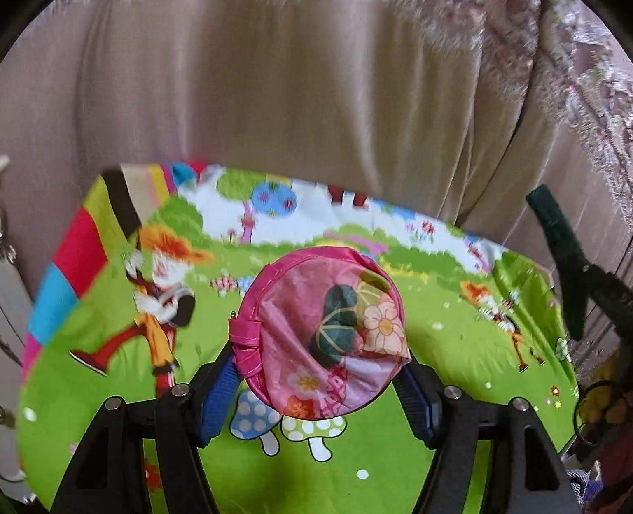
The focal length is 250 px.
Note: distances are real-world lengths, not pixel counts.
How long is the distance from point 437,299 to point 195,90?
609mm

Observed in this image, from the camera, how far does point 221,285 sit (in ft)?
1.03

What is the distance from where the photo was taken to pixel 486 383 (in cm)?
26.5

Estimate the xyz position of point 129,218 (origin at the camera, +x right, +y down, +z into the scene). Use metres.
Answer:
(-0.238, -0.053, 0.258)

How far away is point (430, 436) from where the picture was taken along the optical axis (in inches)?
2.28

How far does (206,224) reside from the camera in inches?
16.90

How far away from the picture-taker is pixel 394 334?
0.09 meters

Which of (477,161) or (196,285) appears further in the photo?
(477,161)

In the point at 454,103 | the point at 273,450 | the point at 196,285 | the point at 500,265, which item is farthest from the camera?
the point at 500,265

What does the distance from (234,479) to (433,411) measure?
17.0cm

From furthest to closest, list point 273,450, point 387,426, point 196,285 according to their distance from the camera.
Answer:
point 196,285 → point 387,426 → point 273,450

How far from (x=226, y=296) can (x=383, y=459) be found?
256 millimetres

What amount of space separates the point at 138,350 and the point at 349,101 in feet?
1.66

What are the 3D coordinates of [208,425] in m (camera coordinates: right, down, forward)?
(-0.035, 0.054, 0.063)

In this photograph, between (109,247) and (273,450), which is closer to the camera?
(273,450)

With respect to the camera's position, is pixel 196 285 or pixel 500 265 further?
pixel 500 265

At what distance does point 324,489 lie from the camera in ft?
0.45

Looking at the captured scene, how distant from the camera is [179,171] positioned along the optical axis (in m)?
0.43

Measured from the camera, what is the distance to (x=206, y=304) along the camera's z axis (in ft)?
0.92

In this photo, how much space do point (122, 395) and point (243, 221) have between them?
383 mm

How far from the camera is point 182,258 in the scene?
0.34 metres

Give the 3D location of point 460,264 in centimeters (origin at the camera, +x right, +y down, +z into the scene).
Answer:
(36.6, 1.5, 57.2)
